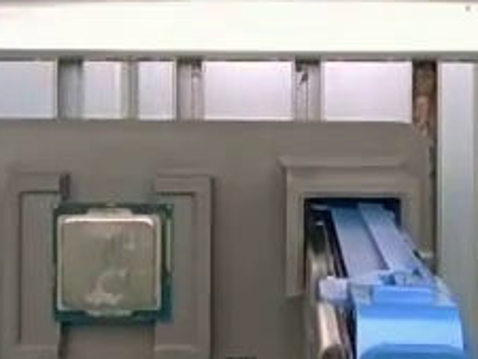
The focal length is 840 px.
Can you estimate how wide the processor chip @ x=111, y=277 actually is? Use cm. 3.4 centimetres
